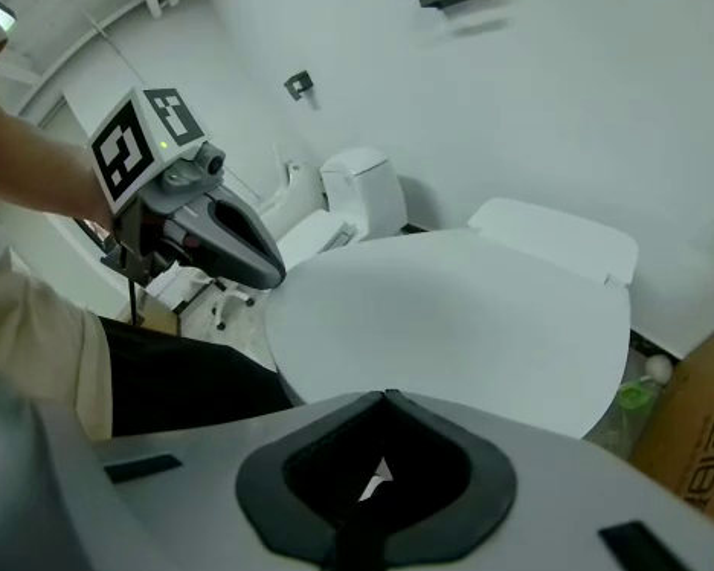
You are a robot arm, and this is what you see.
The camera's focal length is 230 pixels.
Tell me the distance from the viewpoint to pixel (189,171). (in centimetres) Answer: 16.2 cm
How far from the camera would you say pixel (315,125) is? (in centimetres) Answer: 143.8 cm
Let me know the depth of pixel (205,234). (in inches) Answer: 6.4 in
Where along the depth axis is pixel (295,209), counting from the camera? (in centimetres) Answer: 170.1 cm
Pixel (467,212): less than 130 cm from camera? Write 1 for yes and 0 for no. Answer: 1
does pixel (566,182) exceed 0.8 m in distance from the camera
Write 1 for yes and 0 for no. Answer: 0
